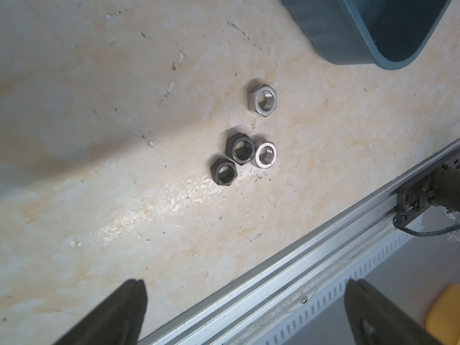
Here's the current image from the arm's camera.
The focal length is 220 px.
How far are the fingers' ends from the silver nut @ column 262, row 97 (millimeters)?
149 millimeters.
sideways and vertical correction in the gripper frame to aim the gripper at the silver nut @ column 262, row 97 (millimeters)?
Right by 21 millimeters, up by 48 millimeters.
